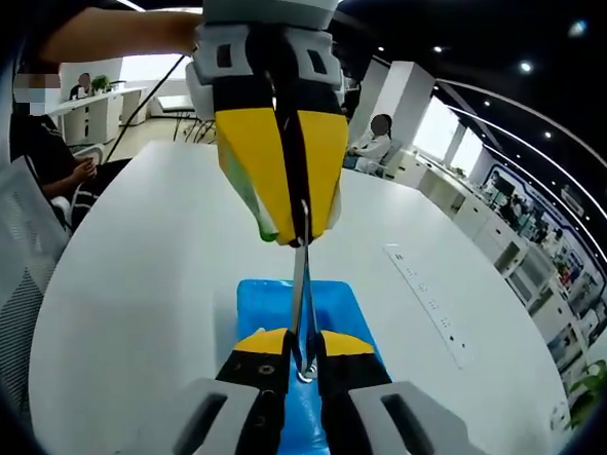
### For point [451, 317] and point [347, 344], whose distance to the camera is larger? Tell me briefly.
Point [451, 317] sits farther back.

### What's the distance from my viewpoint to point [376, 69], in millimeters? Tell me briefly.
The depth is 3427 mm.

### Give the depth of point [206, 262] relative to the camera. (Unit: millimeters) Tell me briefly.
Estimated at 260 mm.

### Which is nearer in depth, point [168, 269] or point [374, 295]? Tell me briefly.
Pretty sure it's point [168, 269].

